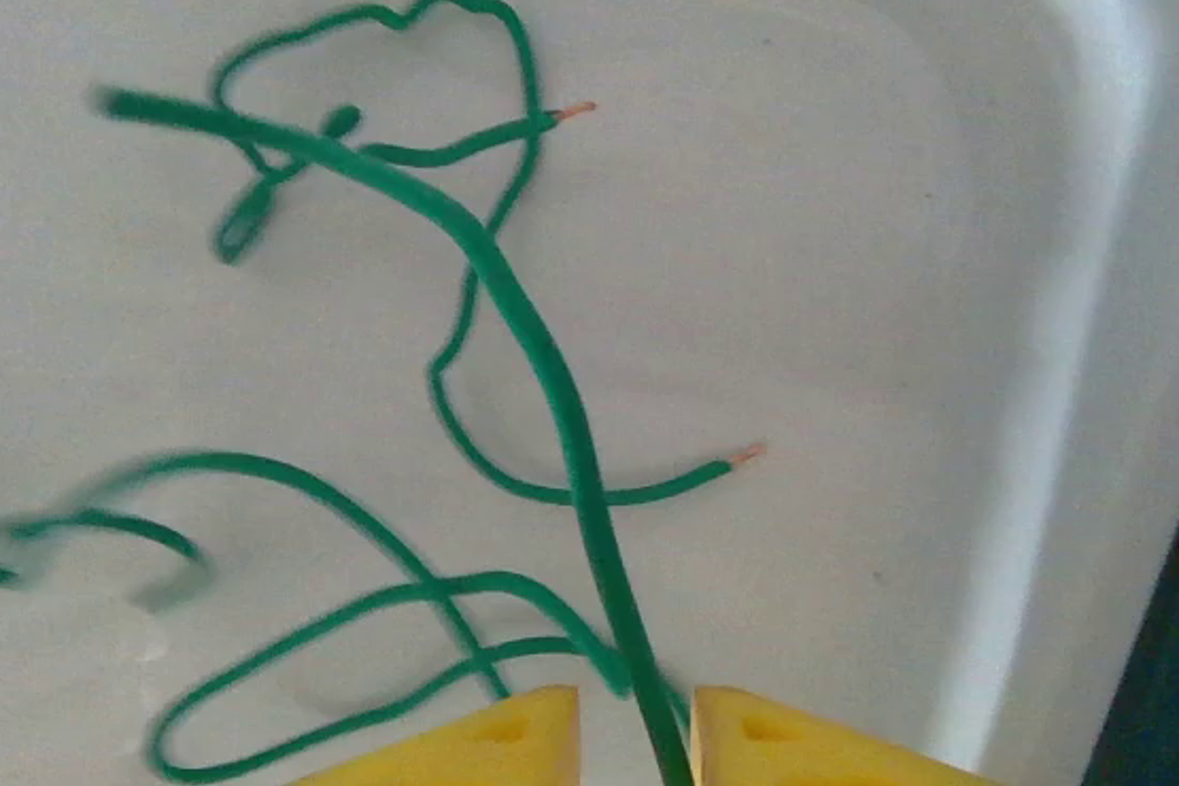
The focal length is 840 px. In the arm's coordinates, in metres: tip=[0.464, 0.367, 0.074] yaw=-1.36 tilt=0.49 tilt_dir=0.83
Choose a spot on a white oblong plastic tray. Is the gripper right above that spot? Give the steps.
White oblong plastic tray: at (1056, 213)
Spot straight below the gripper: (726, 600)
Offset right in the image ≈ 0.049 m
Offset up in the image ≈ 0.062 m
Image right, in the arm's axes = (cos(yaw), sin(yaw)) = (cos(-1.36), sin(-1.36)) = (0.209, -0.978)
Image up, in the arm's axes = (-sin(yaw), cos(yaw)) = (0.978, 0.209)
Move = offset right × image right + offset up × image up = 0.049 × (0.209, -0.978) + 0.062 × (0.978, 0.209) = (0.071, -0.035) m
Target = tip + move = (0.464, 0.367) + (0.071, -0.035) = (0.535, 0.332) m
Distance to move = √(0.071² + (-0.035)²) = 0.079 m
Lined up (within 0.02 m)? 0.079 ≥ 0.02, so no
